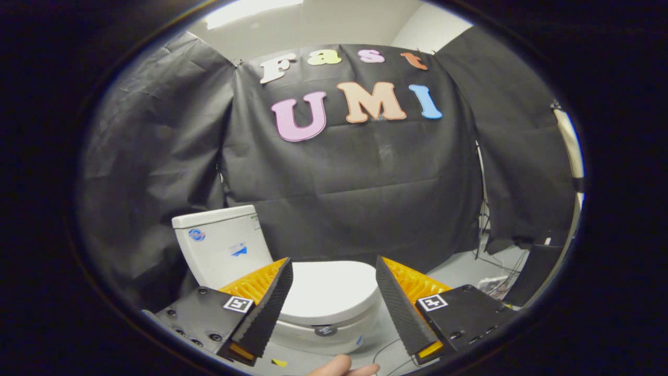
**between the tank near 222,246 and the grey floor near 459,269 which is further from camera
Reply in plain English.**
The grey floor is the farther one.

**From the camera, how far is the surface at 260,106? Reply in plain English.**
Approximately 82.8 centimeters.

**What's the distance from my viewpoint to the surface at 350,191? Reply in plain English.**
I'd estimate 78.6 centimeters.

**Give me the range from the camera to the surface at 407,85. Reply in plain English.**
Somewhere near 77.0 centimeters.

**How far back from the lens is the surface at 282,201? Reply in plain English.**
It's roughly 82.2 centimeters from the lens.

